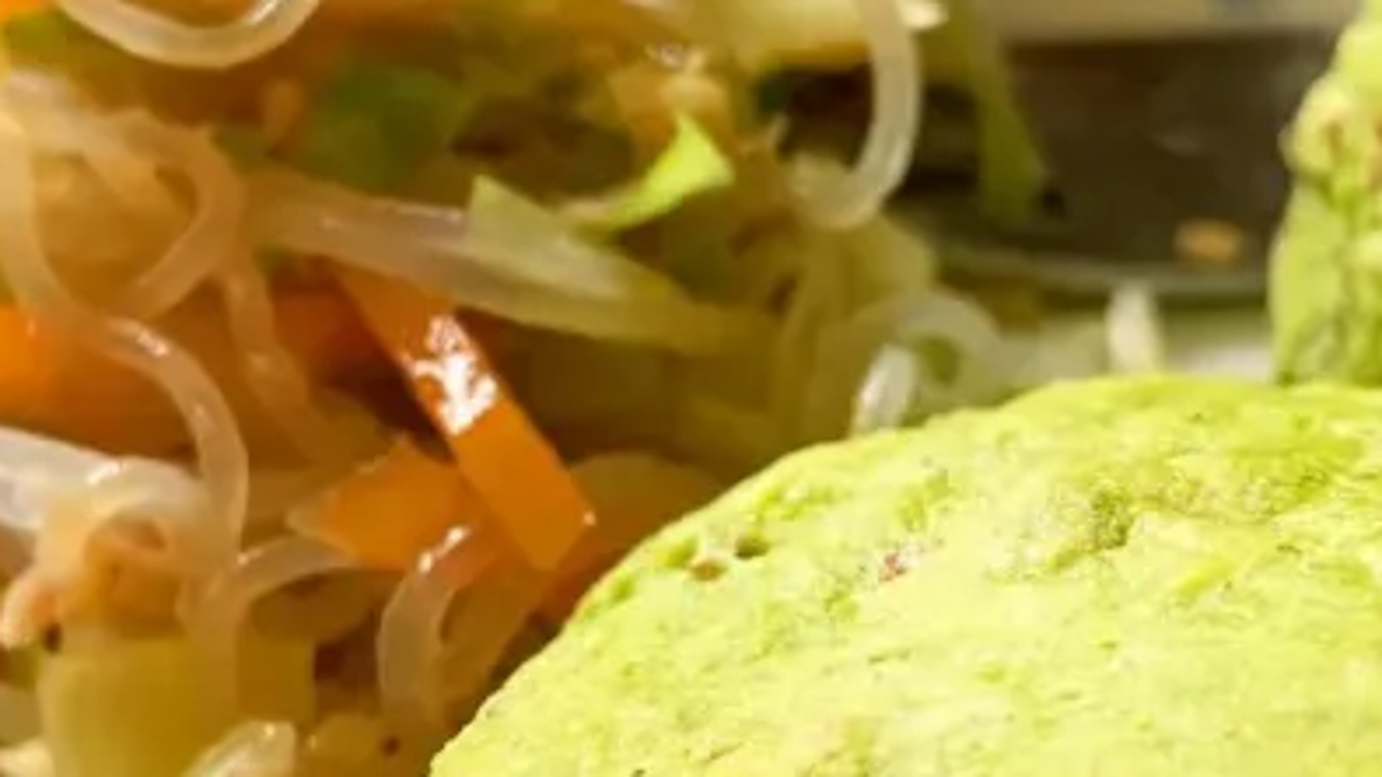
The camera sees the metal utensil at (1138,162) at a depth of 0.321 m.
